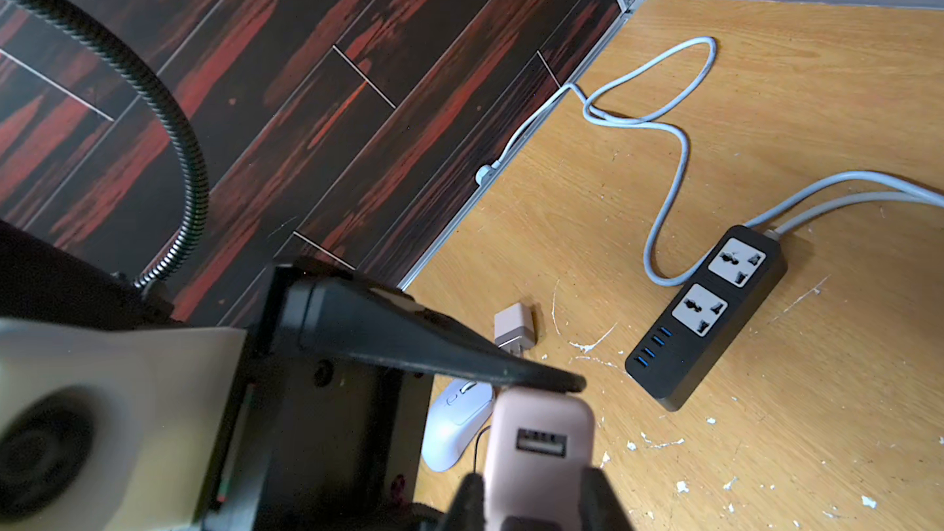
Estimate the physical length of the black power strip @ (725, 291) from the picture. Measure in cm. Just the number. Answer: 15.6
